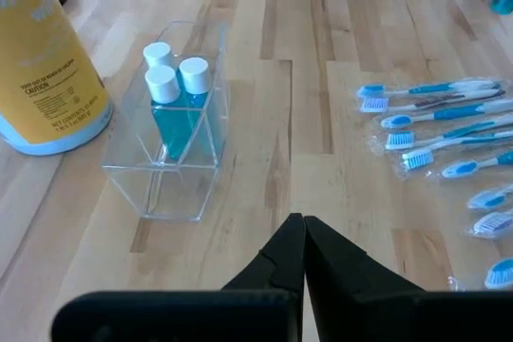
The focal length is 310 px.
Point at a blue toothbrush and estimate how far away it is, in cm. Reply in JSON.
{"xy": [503, 104], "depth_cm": 34.7}
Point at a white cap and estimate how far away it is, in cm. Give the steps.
Position in the image: (193, 66)
Endpoints: (183, 79), (208, 72)
Apparent size = √((208 - 183)² + (79 - 72)²) = 26 px
Real size ≈ 2.0 cm
Distance from the camera = focal length × real size / apparent size = 310 × 2.0 / 26 = 23.8 cm
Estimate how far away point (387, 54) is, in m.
0.411
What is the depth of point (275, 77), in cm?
38.1
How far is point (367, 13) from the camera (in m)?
0.472
